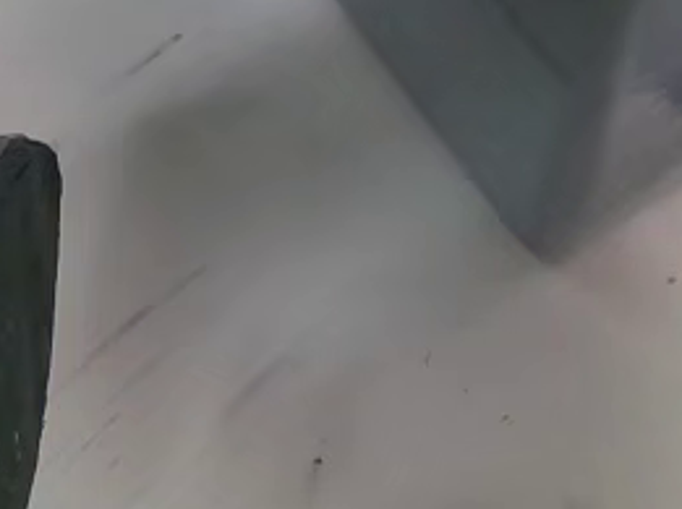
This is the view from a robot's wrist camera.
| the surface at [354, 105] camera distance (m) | 0.133 |
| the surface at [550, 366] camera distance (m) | 0.120 |
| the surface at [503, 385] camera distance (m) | 0.120 |
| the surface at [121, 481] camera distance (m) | 0.120 |
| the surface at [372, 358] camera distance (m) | 0.123 |
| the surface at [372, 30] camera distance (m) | 0.129 |
